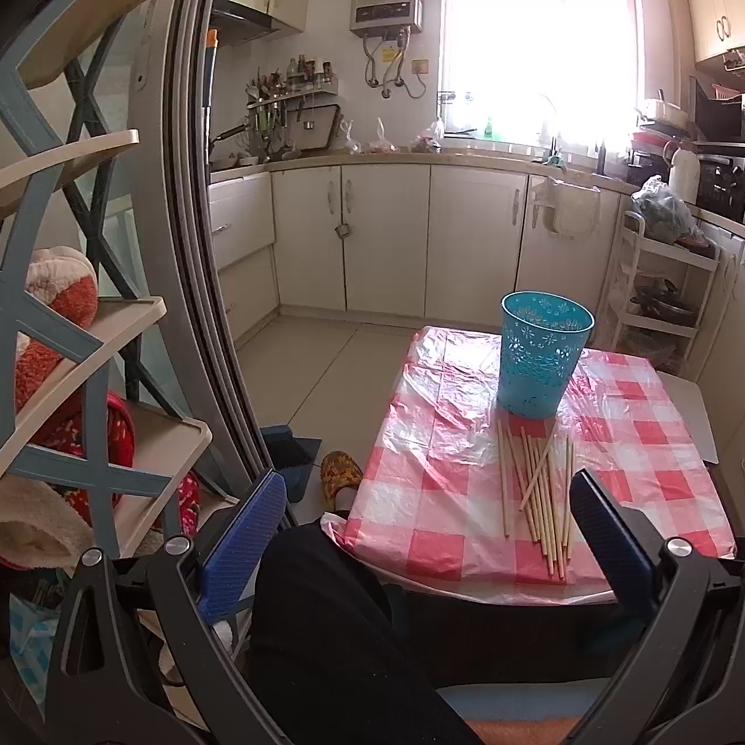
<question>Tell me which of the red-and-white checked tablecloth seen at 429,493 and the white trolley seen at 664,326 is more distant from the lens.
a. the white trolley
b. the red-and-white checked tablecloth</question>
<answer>a</answer>
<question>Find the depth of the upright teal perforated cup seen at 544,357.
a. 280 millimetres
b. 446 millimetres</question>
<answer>b</answer>
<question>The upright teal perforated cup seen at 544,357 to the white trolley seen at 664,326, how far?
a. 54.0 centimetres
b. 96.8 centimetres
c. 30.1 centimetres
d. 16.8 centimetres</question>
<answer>b</answer>
